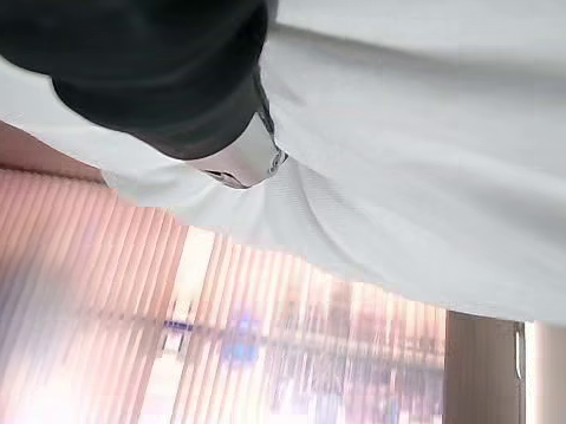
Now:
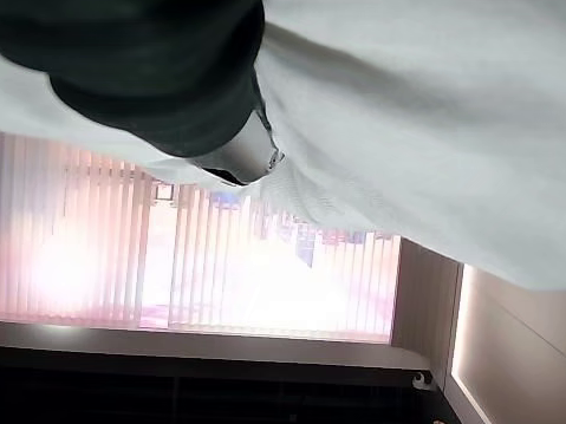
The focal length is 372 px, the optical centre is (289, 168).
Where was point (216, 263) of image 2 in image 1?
out of view
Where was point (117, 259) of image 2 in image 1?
[107, 423]
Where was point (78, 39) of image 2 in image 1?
on the gripper
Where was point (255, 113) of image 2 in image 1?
on the gripper
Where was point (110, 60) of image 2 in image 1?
on the gripper
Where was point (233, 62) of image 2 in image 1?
on the gripper
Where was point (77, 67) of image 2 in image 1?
on the gripper
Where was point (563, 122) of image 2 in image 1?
out of view
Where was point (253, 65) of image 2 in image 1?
on the gripper
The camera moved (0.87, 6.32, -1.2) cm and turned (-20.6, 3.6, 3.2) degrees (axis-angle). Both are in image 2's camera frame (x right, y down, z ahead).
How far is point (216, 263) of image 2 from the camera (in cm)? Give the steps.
Match in image 1: out of view, so can't triangulate
Depth ≈ 188.4 cm
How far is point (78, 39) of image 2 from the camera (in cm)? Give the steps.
Match in image 1: it moves with the camera, so can't triangulate
Depth ≈ 6.7 cm
